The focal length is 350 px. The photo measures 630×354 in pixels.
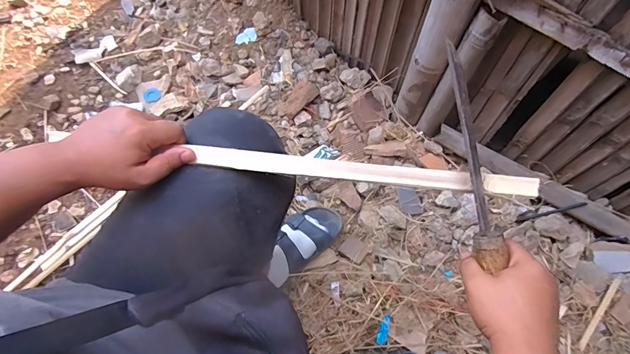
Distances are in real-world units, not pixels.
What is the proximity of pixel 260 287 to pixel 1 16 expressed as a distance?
1.250 m

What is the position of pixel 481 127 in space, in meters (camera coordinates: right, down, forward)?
(0.373, -0.111, 0.773)

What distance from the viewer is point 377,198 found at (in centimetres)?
82.3

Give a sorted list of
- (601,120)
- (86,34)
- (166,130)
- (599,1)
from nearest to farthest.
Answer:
(166,130) < (599,1) < (601,120) < (86,34)

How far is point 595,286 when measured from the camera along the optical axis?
72.9cm

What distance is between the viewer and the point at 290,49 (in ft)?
3.077

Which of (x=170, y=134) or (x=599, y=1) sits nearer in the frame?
(x=170, y=134)

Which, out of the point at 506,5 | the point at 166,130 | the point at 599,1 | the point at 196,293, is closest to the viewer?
the point at 196,293

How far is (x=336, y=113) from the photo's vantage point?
0.886 meters

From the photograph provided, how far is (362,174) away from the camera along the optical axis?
1.318ft

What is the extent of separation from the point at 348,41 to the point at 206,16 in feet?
1.400

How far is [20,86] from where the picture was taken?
96.5 cm

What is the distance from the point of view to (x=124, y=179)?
0.371 meters

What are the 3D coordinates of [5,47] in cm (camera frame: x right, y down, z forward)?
(-90.4, -37.9, 100.9)

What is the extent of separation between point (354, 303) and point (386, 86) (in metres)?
0.545

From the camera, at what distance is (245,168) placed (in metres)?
0.398

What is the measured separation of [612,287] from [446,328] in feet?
1.150

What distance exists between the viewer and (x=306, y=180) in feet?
2.674

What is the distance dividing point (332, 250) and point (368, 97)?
0.396 metres

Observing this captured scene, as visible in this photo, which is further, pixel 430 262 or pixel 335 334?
pixel 430 262

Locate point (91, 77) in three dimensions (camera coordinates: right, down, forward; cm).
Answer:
(-62.9, -28.0, 97.3)

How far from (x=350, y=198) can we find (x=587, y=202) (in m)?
0.502

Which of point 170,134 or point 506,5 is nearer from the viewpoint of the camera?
point 170,134
